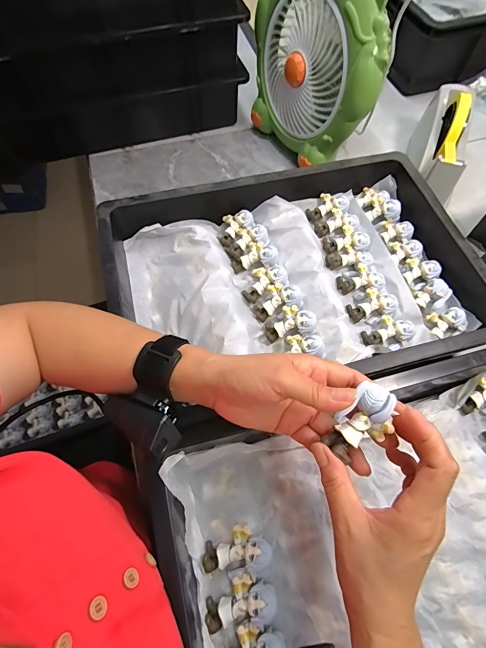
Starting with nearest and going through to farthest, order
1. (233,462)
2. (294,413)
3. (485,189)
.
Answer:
(294,413) < (233,462) < (485,189)

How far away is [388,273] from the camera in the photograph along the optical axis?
453mm

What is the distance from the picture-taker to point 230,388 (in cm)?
25.2

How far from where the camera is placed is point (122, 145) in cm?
66.7

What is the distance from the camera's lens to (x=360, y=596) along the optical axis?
8.39 inches

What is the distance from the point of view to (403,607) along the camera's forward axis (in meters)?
0.21

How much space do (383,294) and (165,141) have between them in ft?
1.69

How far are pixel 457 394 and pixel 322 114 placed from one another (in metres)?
0.44

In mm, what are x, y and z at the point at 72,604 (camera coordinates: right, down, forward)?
(-99, 163, 191)

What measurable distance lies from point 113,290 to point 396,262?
36.6 cm

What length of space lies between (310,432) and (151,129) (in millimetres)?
632

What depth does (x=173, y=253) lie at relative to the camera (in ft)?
1.54

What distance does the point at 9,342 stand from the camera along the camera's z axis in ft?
0.93

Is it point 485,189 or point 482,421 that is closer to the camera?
point 482,421

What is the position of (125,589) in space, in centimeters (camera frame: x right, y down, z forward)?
(-7.7, 17.4, 21.7)

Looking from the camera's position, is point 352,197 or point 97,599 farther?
point 352,197

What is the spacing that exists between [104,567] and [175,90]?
26.37 inches

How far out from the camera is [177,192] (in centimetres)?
45.9

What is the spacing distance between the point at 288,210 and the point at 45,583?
463 mm

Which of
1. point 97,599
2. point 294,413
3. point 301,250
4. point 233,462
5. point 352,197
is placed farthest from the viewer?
point 352,197

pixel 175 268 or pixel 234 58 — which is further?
pixel 234 58

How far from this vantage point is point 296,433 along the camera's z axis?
27.7cm

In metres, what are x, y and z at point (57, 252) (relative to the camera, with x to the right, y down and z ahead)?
(-1.163, -0.445, 2.141)
